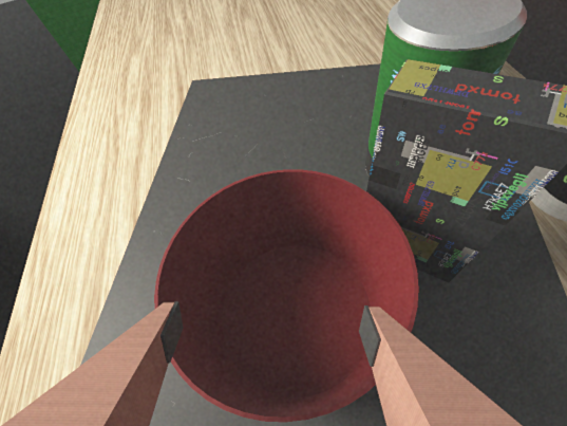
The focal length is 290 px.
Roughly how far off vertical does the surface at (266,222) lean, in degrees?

7

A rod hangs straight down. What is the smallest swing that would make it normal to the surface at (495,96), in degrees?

0

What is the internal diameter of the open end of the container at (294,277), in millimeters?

121

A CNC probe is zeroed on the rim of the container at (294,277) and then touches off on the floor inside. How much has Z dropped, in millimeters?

76

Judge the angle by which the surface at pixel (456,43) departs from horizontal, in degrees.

47

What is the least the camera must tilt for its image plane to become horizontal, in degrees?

35

